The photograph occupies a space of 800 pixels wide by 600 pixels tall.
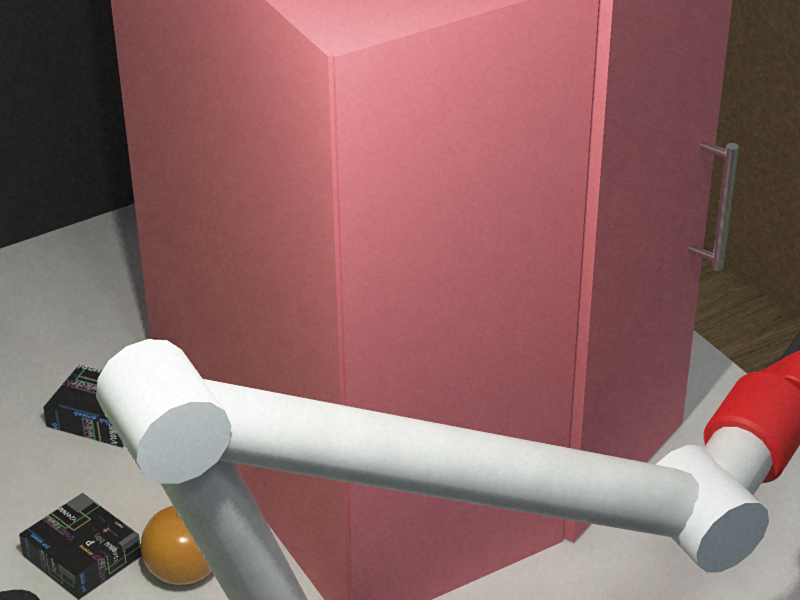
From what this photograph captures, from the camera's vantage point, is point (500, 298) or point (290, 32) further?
point (500, 298)

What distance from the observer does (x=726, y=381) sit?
1919 millimetres

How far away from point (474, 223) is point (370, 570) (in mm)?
356

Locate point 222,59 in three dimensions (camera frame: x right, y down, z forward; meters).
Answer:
(-0.144, -0.195, 1.460)

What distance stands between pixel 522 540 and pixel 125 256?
661 millimetres

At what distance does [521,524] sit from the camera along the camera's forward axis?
1682 mm

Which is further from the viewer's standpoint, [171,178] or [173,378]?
[171,178]

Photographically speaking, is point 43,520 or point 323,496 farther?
point 43,520

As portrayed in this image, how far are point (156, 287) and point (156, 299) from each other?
1.8 cm

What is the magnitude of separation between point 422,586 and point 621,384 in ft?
0.86

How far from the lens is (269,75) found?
4.535 feet

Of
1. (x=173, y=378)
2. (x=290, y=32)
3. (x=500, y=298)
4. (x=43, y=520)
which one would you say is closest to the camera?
(x=173, y=378)

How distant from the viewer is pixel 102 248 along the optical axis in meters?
2.12

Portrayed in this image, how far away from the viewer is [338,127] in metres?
1.31

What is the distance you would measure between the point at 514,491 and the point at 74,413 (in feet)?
2.17

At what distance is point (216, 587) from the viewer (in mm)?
1687

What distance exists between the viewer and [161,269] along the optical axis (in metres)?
1.79

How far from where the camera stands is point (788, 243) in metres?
3.32

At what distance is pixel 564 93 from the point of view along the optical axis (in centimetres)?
141.0

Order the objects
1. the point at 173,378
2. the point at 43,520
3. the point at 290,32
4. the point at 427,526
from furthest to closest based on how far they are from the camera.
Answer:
the point at 43,520 > the point at 427,526 > the point at 290,32 > the point at 173,378

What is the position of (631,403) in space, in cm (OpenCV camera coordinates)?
(22.1, 9.9, 171.9)

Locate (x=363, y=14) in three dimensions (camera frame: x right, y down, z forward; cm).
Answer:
(-2.7, -21.0, 132.3)

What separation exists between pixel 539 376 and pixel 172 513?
369 millimetres
